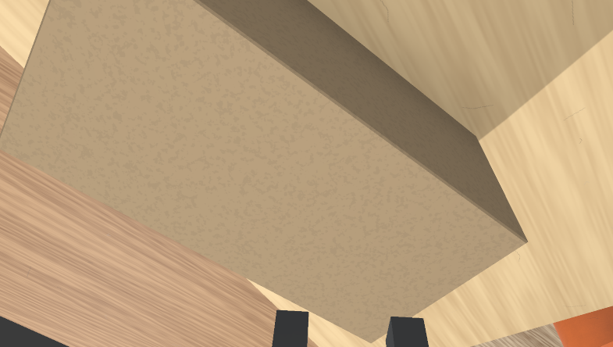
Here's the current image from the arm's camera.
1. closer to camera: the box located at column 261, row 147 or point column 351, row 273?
The box located at column 261, row 147
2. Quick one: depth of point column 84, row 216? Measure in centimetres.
31.4 centimetres
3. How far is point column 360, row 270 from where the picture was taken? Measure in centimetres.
19.9 centimetres
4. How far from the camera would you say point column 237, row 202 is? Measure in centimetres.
18.0 centimetres
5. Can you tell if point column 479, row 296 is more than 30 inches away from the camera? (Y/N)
N
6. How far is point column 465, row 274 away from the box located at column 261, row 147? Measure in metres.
0.110 metres
